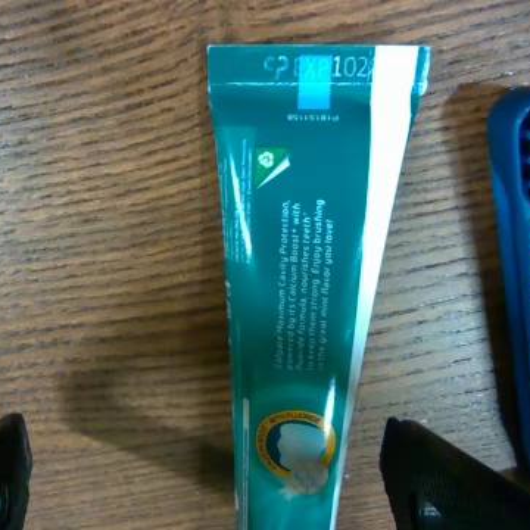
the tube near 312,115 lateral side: right
